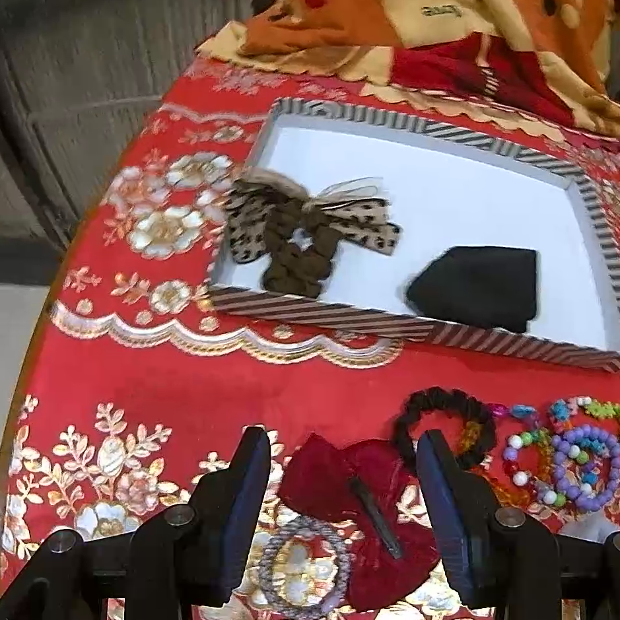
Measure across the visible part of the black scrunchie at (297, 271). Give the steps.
Actual span ≈ 5.1 cm
Opposite edges: (264, 239), (332, 258)
Apparent span = √((332 - 264)² + (258 - 239)²) = 71 px
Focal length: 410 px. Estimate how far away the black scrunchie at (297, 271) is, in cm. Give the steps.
Distance = focal length · actual span / apparent span = 410 · 5.1 / 71 = 29.5 cm
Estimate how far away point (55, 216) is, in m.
1.080
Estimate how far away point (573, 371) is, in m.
0.289
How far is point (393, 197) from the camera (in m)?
0.341
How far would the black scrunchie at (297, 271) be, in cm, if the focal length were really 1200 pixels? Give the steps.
Distance = focal length · actual span / apparent span = 1200 · 5.1 / 71 = 86.2 cm
